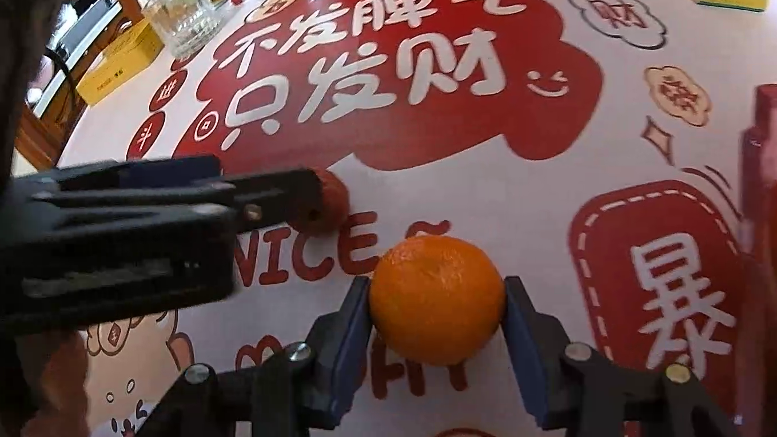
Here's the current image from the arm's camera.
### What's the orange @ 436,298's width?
43 mm

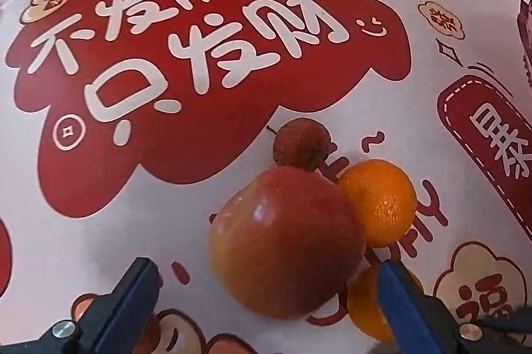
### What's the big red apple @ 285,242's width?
63 mm

